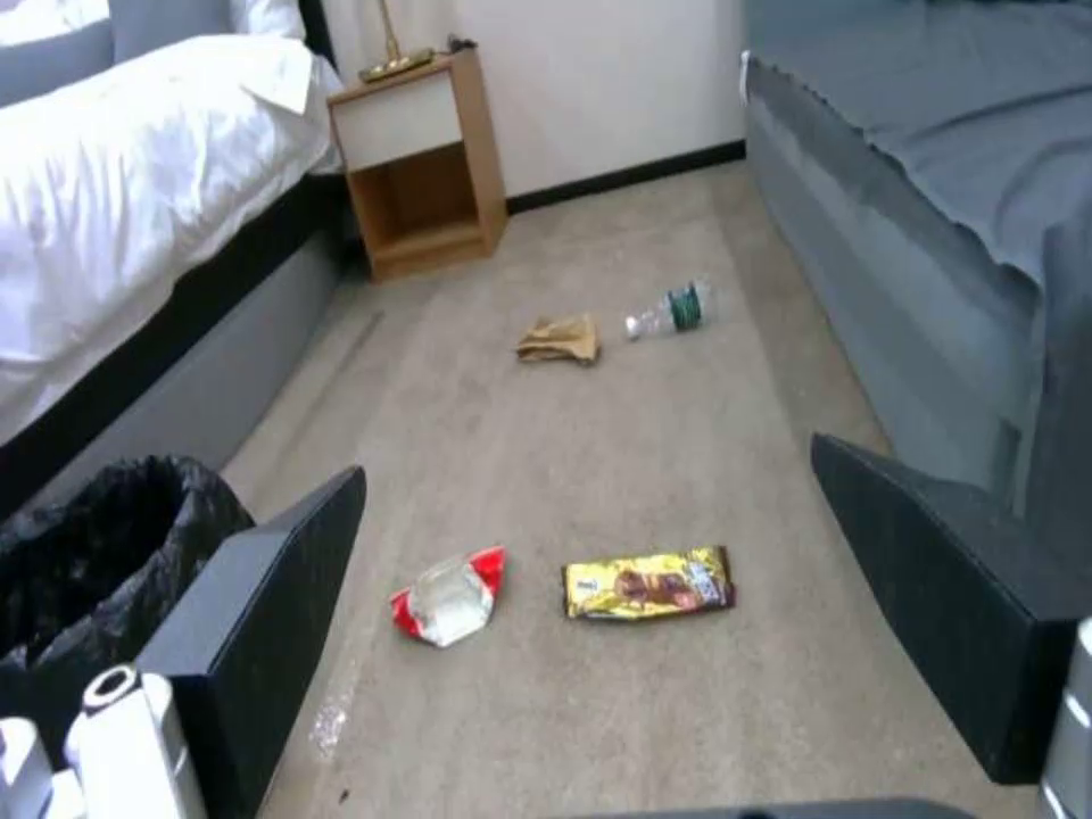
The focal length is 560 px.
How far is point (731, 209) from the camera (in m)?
1.542
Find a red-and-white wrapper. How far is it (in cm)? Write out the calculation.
Location: (449, 596)
Edge pixels: (399, 629), (503, 572)
Span in pixels = √((503 - 399)² + (629 - 572)²) = 119 px
Physical span ≈ 14.4 cm
Distance from the camera = focal length × physical span / span in pixels = 560 × 14.4 / 119 = 67.8 cm
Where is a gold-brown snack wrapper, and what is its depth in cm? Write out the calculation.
Location: (648, 584)
Edge pixels: (564, 596), (730, 576)
Span in pixels = √((730 - 564)² + (596 - 576)²) = 167 px
Physical span ≈ 20.0 cm
Distance from the camera = focal length × physical span / span in pixels = 560 × 20.0 / 167 = 67.1 cm
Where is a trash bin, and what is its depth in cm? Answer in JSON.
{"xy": [92, 557], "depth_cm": 61.7}
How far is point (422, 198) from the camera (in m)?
1.967
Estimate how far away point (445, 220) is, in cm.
188.9
